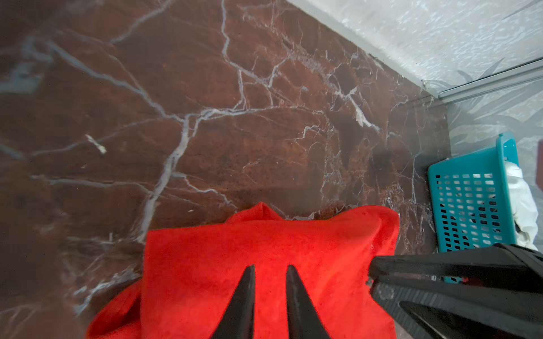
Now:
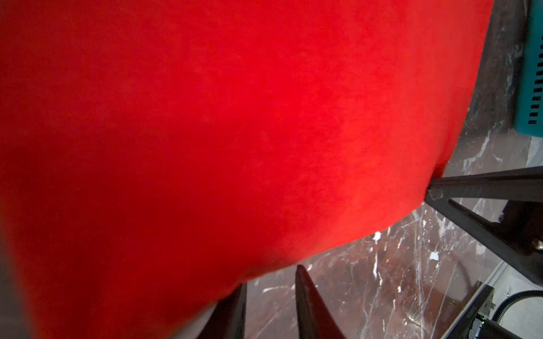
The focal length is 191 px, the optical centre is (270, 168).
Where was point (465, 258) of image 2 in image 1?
out of view
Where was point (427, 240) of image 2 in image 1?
out of view
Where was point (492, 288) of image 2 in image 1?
out of view
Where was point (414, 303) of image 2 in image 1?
out of view
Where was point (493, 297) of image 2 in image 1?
out of view
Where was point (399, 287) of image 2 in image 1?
out of view
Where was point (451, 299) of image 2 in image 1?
out of view
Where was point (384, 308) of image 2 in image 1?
out of view
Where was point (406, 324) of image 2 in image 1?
out of view
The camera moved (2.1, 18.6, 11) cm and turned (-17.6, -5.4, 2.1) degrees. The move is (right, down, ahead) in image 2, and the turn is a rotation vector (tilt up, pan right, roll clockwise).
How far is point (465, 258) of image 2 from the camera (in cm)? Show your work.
In image 1: out of view, so can't triangulate
Depth ≈ 28.2 cm
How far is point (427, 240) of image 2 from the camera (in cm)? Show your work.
In image 1: out of view, so can't triangulate
Depth ≈ 20.7 cm
